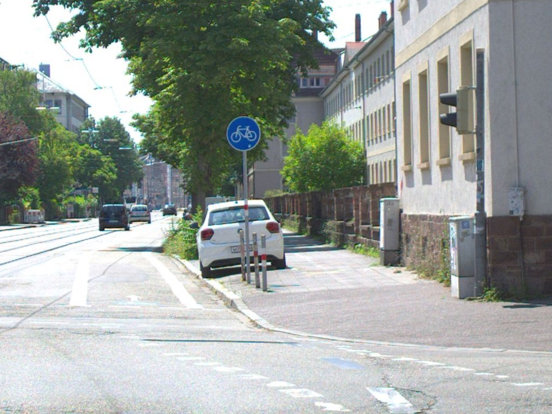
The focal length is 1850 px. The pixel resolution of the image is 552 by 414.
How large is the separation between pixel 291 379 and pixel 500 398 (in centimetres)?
206

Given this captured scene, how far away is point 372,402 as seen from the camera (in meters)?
14.2

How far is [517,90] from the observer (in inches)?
952

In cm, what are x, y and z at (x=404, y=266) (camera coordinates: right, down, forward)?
(244, 111, 3515)

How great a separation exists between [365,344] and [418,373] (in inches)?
159

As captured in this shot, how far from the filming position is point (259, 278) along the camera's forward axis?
3380 cm

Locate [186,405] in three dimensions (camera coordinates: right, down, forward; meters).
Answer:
(-0.67, 1.48, 13.77)

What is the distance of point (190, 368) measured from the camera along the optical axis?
16.8 m

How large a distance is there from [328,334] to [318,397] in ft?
25.7

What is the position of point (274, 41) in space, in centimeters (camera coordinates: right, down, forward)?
(-5, -465, 5219)

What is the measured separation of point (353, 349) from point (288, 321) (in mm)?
4919

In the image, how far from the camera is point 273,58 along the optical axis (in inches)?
2052

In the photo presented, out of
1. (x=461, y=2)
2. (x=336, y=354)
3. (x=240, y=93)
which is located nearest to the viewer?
(x=336, y=354)

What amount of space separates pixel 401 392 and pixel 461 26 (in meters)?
14.3

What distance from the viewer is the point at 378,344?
67.9ft

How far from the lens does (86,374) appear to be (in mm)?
15842

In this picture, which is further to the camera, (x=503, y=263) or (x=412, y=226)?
(x=412, y=226)

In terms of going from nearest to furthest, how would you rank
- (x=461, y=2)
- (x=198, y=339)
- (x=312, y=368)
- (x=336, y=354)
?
1. (x=312, y=368)
2. (x=336, y=354)
3. (x=198, y=339)
4. (x=461, y=2)

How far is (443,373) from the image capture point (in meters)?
16.3

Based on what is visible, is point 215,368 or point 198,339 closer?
point 215,368

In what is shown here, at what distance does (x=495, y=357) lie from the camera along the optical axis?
18.6 meters

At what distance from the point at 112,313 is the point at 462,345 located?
6.61 m

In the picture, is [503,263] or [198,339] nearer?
[198,339]
